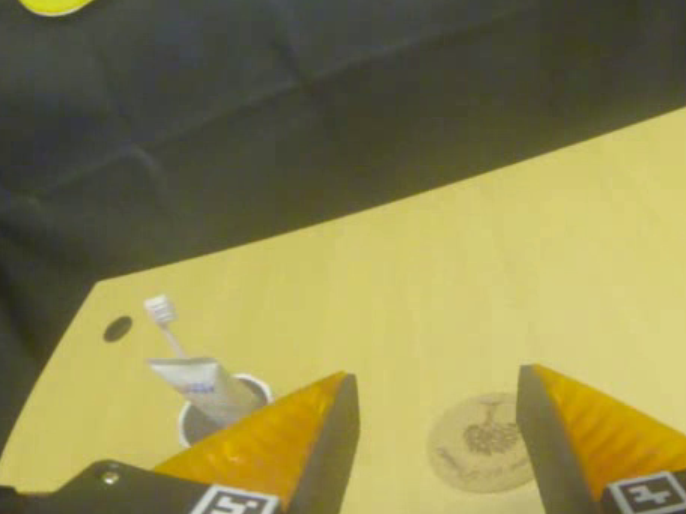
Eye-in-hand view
i need the depth for point <593, 269>
Report lengths in inches.

Close to 15 in.

What's the depth of point <224, 2> in this frame (inches)?

22 in or so.

Estimate the camera's range to point <92, 478>. Report lengths in inches.

Looks like 3 in.

Work out how far point <432, 346> is from the camera's viewpoint. Report lengths in inches.

I'd estimate 16 in.

Out of point <363, 332> and point <229, 114>, which one is the farther away?

Point <229, 114> is more distant.

How far away from the viewer does point <17, 175> sit (inches)?

The depth is 32 in.

